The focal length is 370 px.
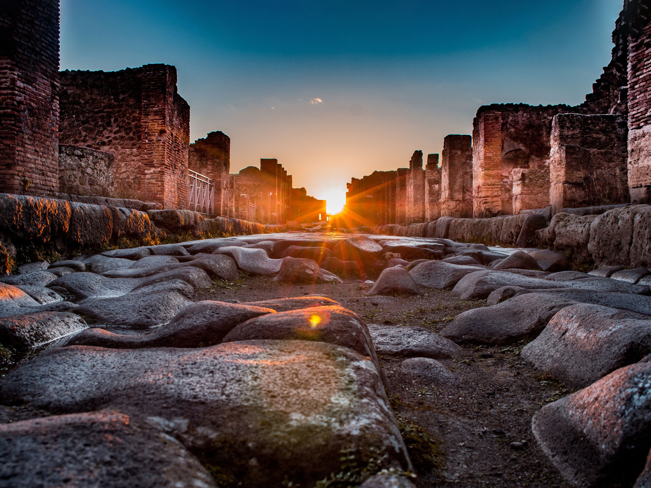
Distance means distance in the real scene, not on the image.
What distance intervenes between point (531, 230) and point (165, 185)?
26.1 feet

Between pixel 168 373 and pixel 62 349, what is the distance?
22.4 inches

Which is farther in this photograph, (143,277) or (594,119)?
(594,119)

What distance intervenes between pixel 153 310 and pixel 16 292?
0.98 metres

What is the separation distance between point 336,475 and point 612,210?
4369 mm

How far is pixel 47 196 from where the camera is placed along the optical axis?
566 cm

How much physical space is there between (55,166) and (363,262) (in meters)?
5.07

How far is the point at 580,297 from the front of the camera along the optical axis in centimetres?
230

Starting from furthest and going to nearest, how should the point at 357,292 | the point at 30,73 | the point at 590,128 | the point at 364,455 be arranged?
the point at 590,128
the point at 30,73
the point at 357,292
the point at 364,455

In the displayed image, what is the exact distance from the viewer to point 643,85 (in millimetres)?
5210

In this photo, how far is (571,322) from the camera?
1.77 m

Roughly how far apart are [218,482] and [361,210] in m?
34.2

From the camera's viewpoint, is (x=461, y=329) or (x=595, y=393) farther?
(x=461, y=329)

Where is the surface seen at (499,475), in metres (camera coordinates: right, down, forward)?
(0.51, 0.68, 1.08)

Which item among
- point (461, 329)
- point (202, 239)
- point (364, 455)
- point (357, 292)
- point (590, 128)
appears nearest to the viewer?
point (364, 455)

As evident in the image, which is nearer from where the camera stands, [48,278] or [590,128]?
[48,278]

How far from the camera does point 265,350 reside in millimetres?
1259

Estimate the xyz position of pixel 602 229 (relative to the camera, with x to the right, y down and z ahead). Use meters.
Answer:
(2.91, -0.16, 3.89)

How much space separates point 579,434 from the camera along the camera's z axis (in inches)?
43.2

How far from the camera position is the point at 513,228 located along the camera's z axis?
634 centimetres

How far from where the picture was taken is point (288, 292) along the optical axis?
391 centimetres

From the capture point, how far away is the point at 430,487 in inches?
39.5

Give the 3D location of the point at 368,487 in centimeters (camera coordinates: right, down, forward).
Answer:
(9, 49, 74)
